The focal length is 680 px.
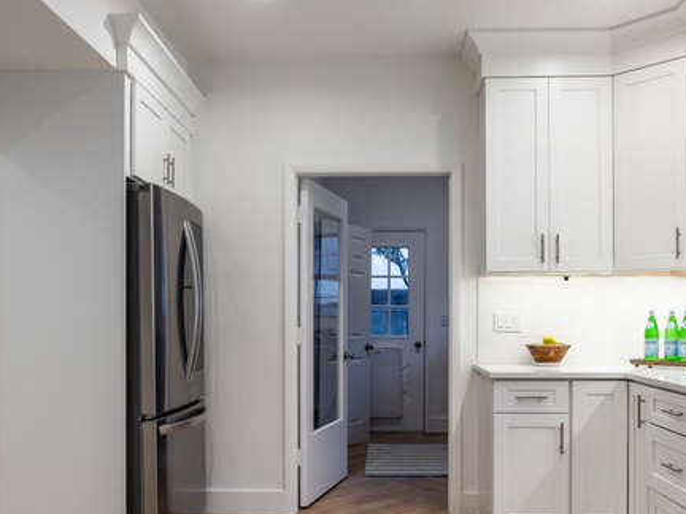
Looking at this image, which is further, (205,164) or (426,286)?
(426,286)

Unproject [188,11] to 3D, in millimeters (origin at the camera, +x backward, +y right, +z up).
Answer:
(-3506, -753, 1187)

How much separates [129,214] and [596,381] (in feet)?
7.61

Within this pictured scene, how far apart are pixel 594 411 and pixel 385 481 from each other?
1.92 meters

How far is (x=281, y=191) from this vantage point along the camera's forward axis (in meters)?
4.03

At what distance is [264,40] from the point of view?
3.84 meters

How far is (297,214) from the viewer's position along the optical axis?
4.08 metres

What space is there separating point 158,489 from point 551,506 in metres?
1.88

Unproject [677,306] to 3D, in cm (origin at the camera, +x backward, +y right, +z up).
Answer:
(-374, 189, -29)

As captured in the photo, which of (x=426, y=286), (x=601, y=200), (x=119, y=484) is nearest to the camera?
(x=119, y=484)

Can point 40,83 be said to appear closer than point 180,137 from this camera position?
Yes

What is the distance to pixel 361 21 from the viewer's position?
141 inches

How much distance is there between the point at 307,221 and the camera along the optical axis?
418 centimetres

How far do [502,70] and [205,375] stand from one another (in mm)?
2353

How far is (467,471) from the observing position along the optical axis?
3812 mm

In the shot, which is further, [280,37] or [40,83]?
[280,37]

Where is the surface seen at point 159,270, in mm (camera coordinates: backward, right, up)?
(-3146, -834, -77)

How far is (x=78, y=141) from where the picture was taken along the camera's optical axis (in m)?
3.10

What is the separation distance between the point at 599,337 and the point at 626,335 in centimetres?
15

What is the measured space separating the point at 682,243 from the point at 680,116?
2.06 ft

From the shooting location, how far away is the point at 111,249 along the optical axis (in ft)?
9.95

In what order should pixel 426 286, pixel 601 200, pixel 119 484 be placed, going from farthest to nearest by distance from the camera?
pixel 426 286, pixel 601 200, pixel 119 484

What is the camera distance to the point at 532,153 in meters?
3.64
